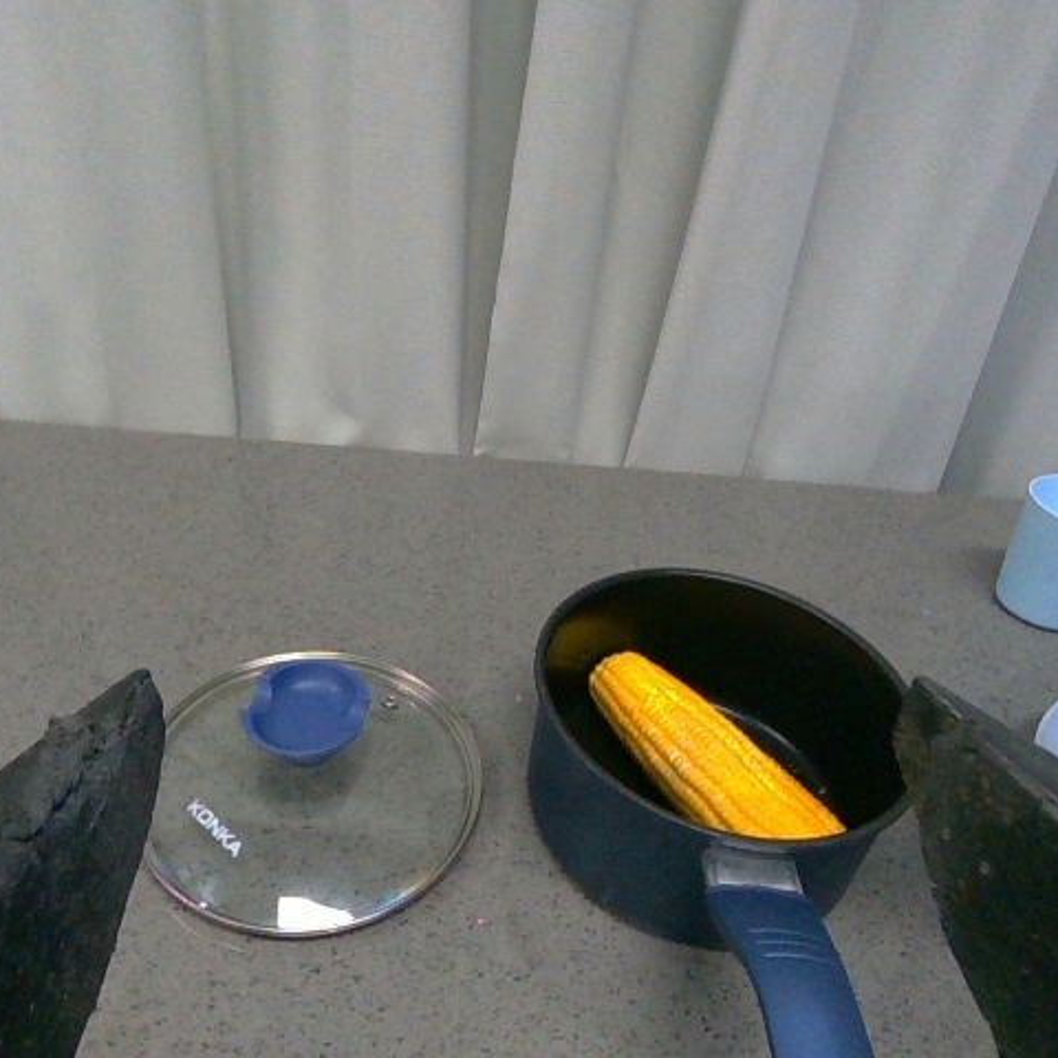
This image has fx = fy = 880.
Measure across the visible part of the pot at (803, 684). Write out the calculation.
Real size ≈ 14.5 cm
Edges: (530, 782), (877, 833)
Apparent size = √((877 - 530)² + (833 - 782)²) = 351 px
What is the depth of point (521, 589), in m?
0.58
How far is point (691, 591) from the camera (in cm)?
45.8
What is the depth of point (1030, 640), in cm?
57.6
